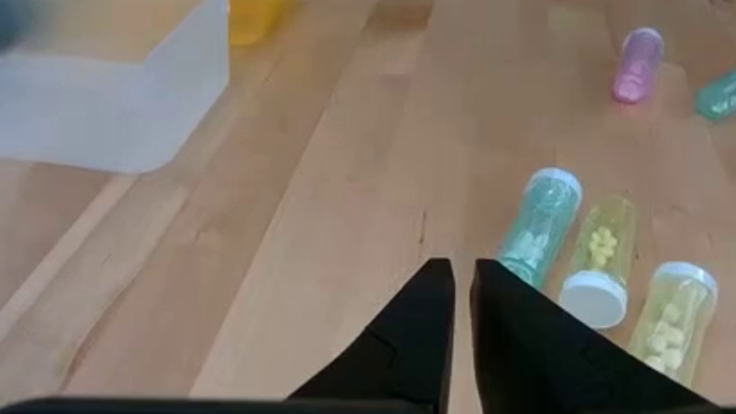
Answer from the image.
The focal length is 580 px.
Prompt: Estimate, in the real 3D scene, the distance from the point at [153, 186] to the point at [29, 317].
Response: approx. 0.091 m

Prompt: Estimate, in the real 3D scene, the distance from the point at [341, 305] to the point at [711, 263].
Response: approx. 0.180 m

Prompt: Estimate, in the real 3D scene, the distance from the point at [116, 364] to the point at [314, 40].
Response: approx. 0.287 m

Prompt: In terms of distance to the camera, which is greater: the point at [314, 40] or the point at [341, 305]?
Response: the point at [314, 40]

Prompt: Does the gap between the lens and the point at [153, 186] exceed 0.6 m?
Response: no

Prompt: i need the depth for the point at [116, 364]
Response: approx. 0.240 m

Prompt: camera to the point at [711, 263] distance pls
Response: approx. 0.273 m

